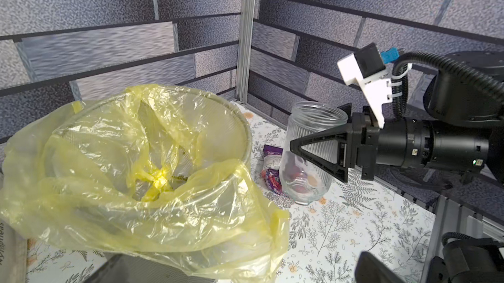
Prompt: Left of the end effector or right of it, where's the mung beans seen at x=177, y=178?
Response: Left.

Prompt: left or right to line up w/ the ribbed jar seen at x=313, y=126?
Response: Confirmed: right.

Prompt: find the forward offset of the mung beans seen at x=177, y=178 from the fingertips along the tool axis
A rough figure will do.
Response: Looks like 27 centimetres.

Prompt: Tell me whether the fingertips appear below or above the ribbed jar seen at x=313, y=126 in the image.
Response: The fingertips appear below the ribbed jar seen at x=313, y=126 in the image.

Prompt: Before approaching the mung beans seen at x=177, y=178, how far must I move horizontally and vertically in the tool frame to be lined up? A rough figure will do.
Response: The gripper should go 11 centimetres left and 16 centimetres down.

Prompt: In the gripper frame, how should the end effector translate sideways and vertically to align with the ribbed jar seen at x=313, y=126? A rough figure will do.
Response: Go 10 centimetres right and 5 centimetres down.

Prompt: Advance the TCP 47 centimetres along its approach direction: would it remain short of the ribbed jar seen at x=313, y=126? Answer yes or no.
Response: no

